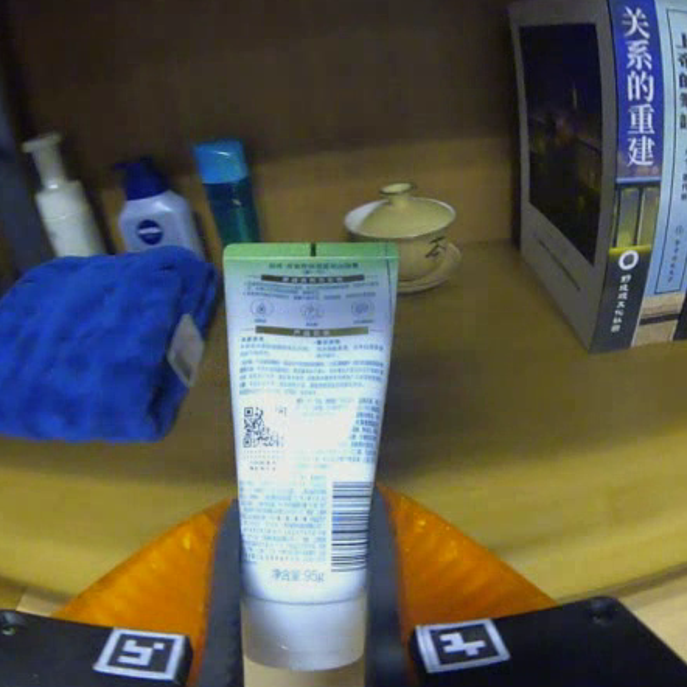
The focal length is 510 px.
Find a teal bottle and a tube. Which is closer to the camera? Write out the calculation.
Teal bottle: at (227, 190), depth ≈ 38.8 cm
Tube: at (308, 423), depth ≈ 11.5 cm
Comparison: 11.5 < 38.8
Closer: tube
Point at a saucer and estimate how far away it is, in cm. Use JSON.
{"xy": [431, 272], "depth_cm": 38.0}
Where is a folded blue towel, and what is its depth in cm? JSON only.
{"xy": [84, 345], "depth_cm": 28.7}
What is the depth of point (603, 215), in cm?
25.0
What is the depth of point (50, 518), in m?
0.228
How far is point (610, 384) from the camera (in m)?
0.257
